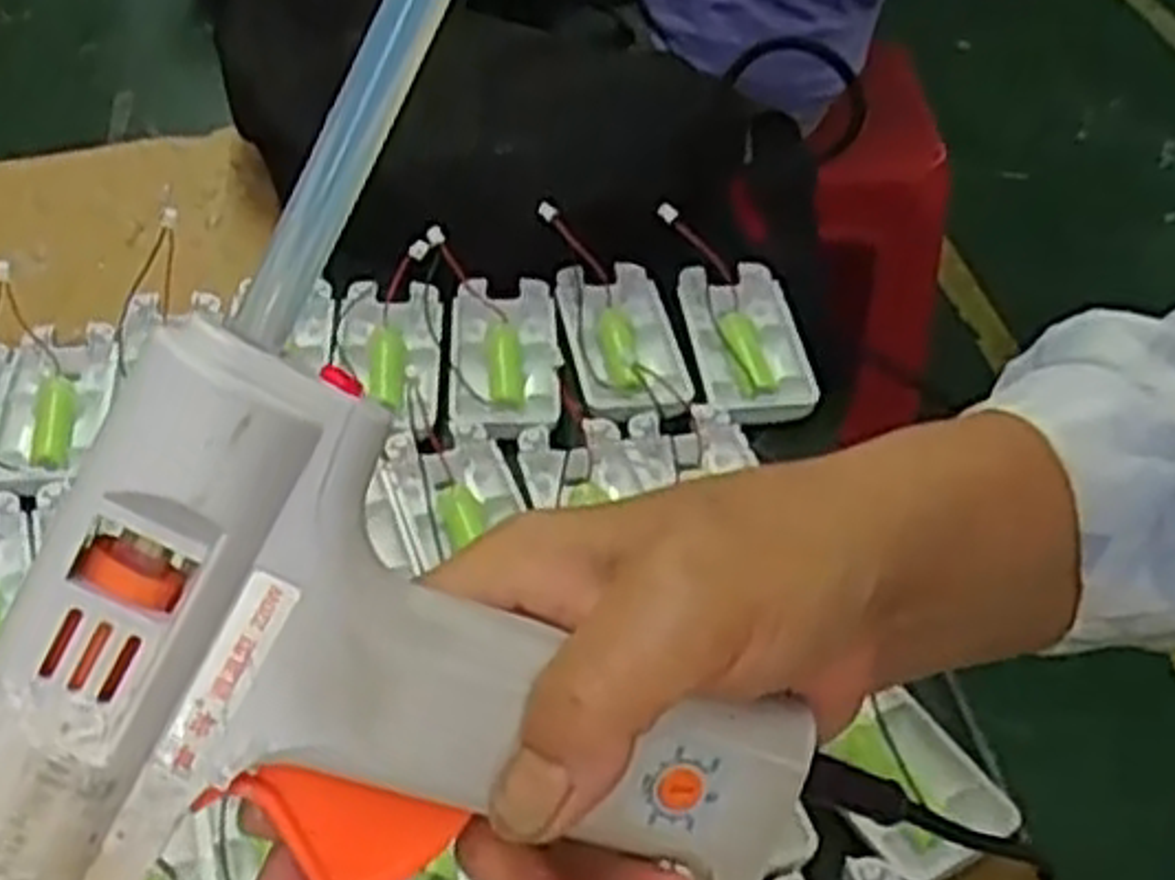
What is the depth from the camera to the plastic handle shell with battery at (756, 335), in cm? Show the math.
Edges: (700, 267), (750, 426)
True span parallel to the image plane ≈ 7.1 cm
Span in pixels = √((750 - 700)² + (426 - 267)²) = 167 px
Focal length ≈ 1320 px
Distance from the camera = focal length × true span / span in pixels = 1320 × 7.1 / 167 = 56.1 cm
